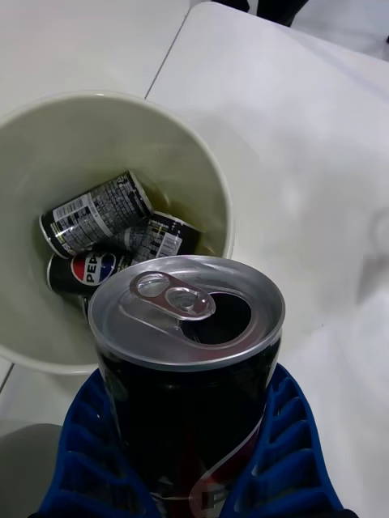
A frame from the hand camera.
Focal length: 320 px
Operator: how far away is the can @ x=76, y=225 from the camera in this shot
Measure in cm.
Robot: Approximately 30.6 cm.
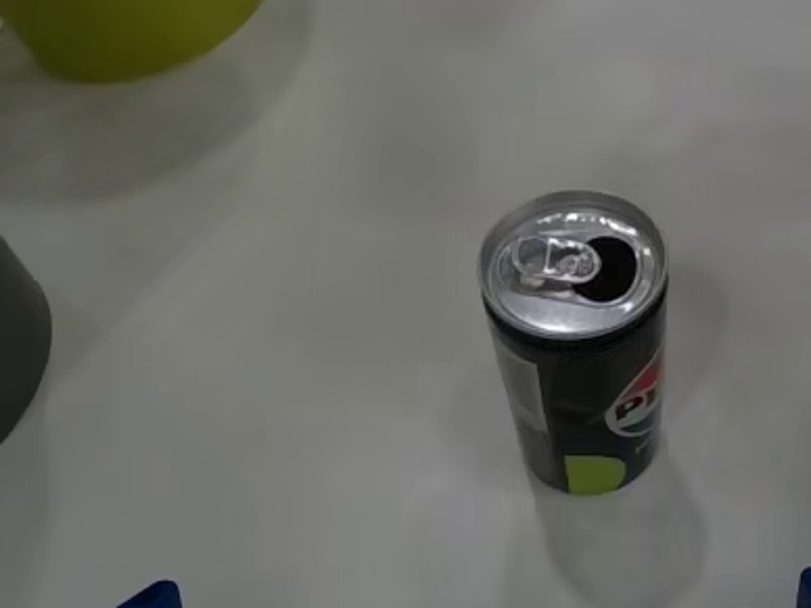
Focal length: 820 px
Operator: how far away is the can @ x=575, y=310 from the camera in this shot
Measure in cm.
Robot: Approximately 21.9 cm.
